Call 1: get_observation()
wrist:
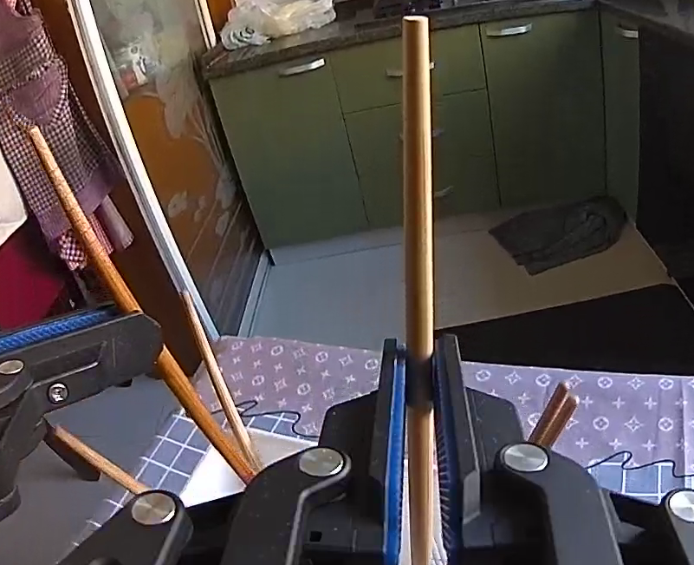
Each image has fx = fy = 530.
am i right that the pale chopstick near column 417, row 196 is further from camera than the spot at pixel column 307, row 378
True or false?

False.

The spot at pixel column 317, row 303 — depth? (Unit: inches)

70.6in.

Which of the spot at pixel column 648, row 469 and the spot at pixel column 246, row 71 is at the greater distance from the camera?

The spot at pixel column 246, row 71.

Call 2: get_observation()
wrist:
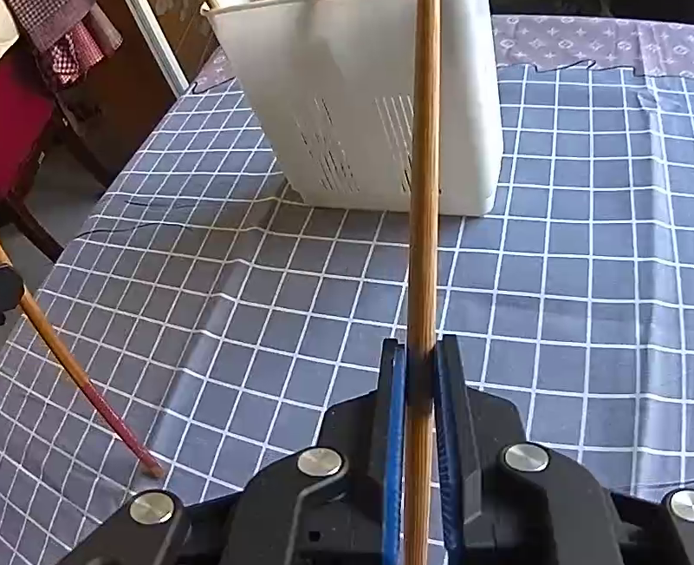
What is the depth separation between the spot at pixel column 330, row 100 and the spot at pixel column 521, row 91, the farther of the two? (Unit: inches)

4.1in.

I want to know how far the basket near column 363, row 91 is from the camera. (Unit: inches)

10.2in.

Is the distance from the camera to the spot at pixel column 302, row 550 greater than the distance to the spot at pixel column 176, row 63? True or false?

False.

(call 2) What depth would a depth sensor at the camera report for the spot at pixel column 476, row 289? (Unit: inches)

11.4in.

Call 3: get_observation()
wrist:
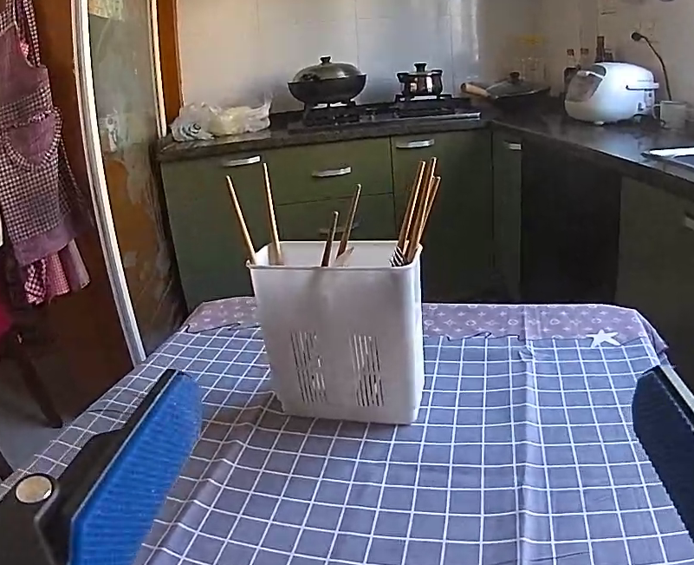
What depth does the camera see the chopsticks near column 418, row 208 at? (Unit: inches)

17.4in.

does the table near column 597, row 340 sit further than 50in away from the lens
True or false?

False.

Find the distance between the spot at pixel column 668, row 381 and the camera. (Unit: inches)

3.5in.

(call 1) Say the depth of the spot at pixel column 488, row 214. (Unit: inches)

73.3in.

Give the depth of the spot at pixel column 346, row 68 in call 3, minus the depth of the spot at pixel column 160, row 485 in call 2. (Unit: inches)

68.7in.

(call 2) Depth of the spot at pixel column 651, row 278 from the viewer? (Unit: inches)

10.1in.

